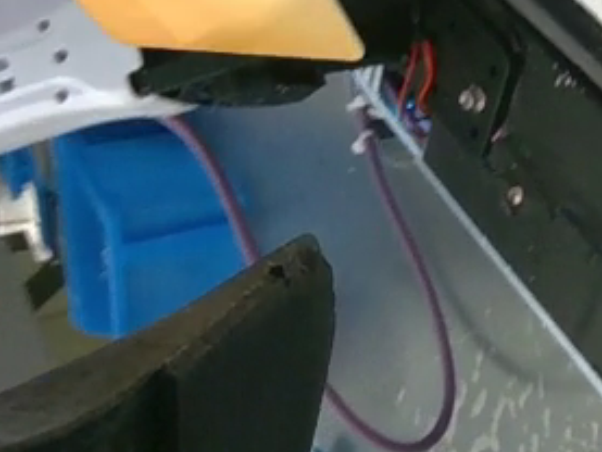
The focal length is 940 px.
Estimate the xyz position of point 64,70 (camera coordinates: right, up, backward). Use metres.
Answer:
(-0.104, 0.072, -0.465)

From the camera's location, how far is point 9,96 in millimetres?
476

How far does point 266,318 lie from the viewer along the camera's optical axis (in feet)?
0.385

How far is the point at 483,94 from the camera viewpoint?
47.2 cm

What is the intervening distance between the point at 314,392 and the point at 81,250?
78.9 centimetres

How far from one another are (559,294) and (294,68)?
0.558 feet

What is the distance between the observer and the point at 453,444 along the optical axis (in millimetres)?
602

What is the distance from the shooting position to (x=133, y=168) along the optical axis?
822 mm

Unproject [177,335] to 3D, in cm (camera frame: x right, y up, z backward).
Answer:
(-1.2, -1.1, -10.7)

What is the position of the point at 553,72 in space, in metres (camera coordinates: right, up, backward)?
(0.118, 0.072, -0.428)

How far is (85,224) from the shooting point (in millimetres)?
893

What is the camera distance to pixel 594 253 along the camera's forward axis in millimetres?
428

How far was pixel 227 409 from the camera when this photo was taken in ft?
0.347

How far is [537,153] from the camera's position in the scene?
454 mm
